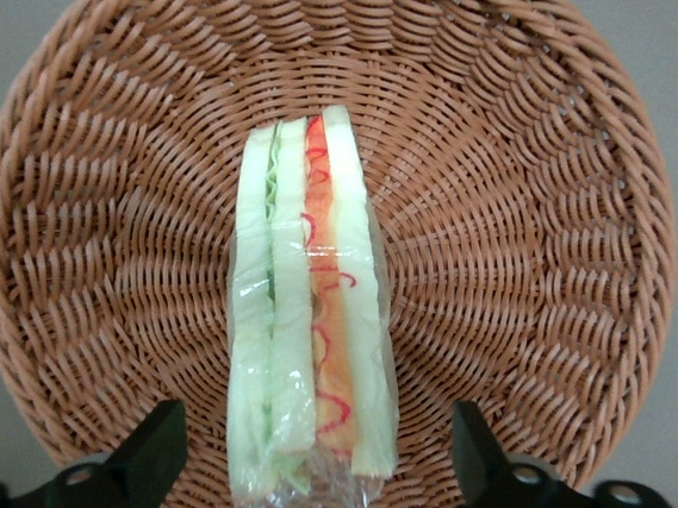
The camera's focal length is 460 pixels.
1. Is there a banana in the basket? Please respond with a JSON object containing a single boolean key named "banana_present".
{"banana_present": false}
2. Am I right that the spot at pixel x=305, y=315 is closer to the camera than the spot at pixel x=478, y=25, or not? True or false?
True.
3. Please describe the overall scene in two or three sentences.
A sandwich in clear plastic wrapping lies in a round, brown woven basket, with pale bread, a green leafy filling and an orange filling marked with red lines. The basket rests on a plain grey surface. Two black gripper fingers are visible at the lower left and lower right of the view.
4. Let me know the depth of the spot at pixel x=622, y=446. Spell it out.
Two hundred fifty-three millimetres.
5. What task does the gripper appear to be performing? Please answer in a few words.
Picking or placing a wrapped sandwich
